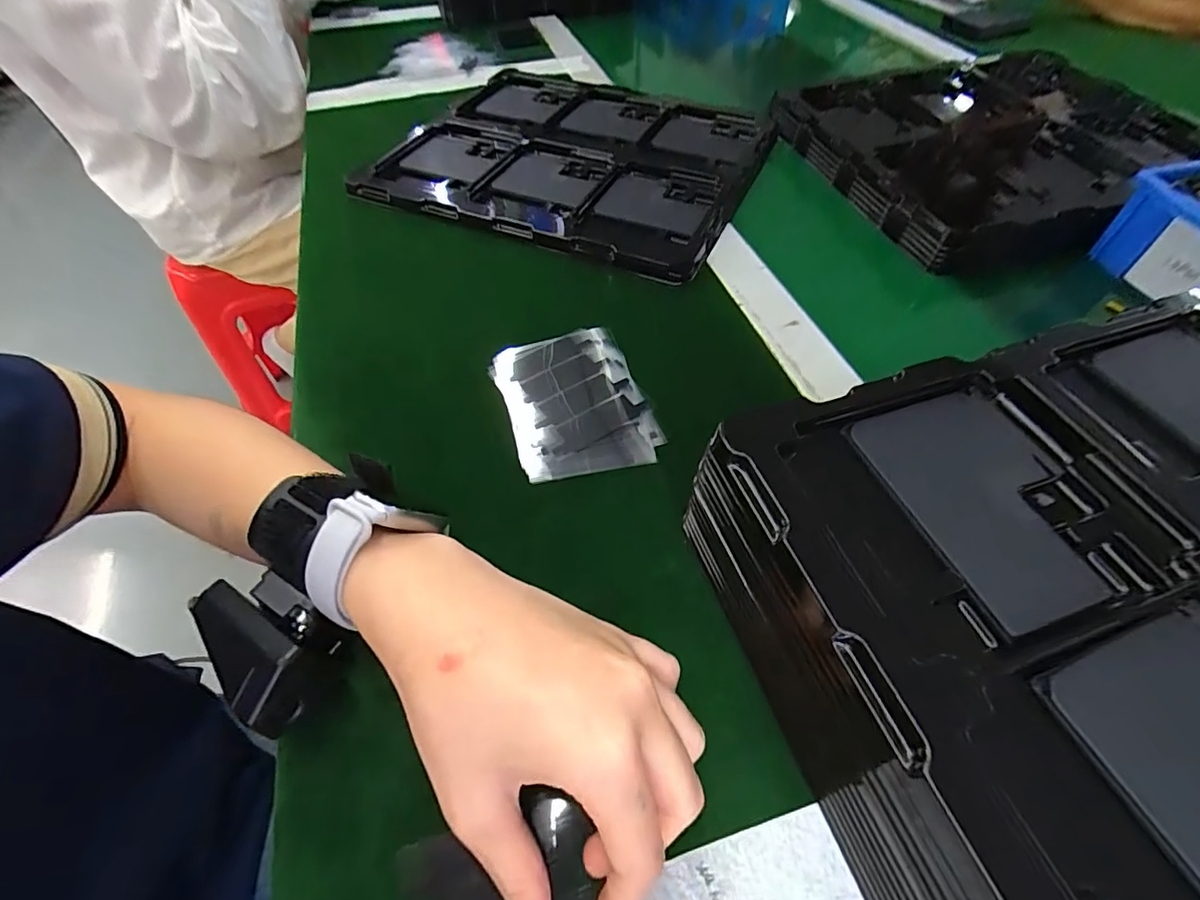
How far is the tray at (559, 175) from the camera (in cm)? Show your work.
Edges: (346, 186), (775, 135)
Actual span ≈ 41.2 cm
Span in pixels = √((775 - 346)² + (186 - 135)²) = 432 px
Focal length ≈ 510 px
Depth = focal length × actual span / span in pixels = 510 × 41.2 / 432 = 48.6 cm
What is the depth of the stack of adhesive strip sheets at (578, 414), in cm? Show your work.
Edges: (554, 337), (600, 472)
Actual span ≈ 9.0 cm
Span in pixels = √((600 - 554)² + (472 - 337)²) = 143 px
Depth = focal length × actual span / span in pixels = 510 × 9.0 / 143 = 32.1 cm
